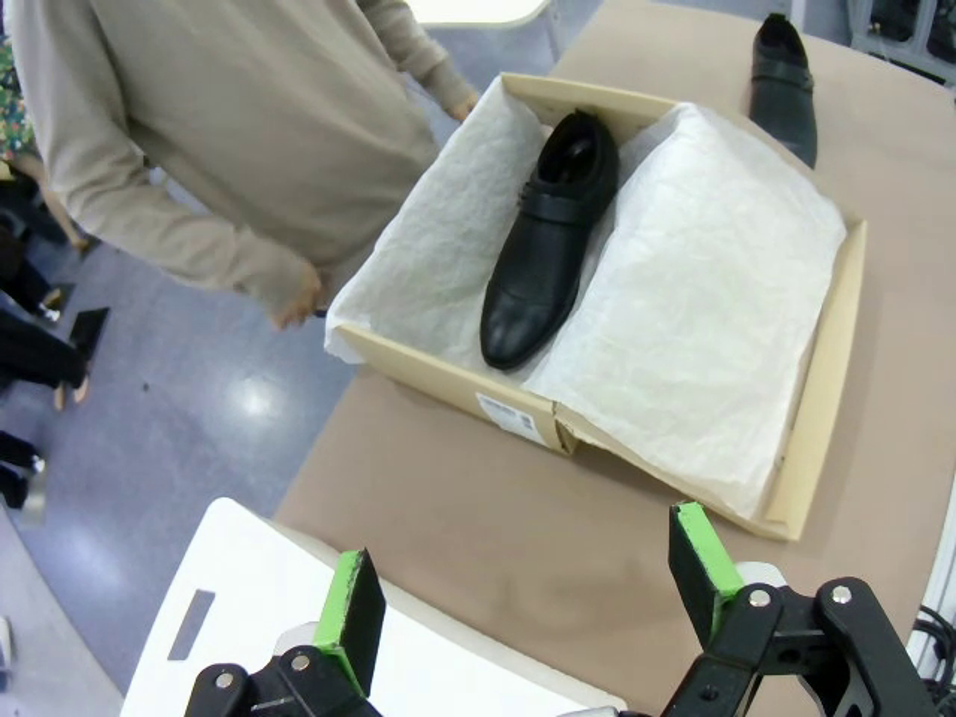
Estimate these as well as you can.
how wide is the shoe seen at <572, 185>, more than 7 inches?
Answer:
no
